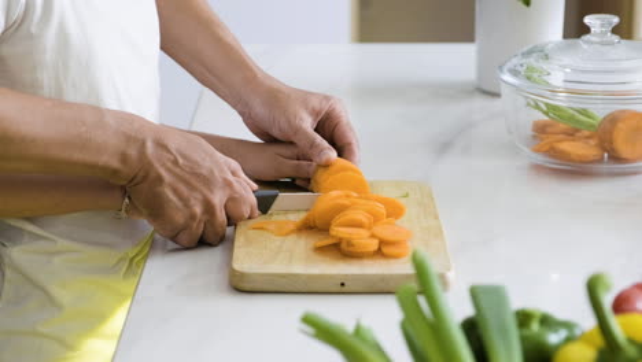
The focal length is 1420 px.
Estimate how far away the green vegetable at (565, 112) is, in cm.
166.3
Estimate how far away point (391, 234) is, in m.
1.40
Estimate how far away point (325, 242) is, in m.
1.40
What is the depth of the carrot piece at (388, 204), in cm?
147.0
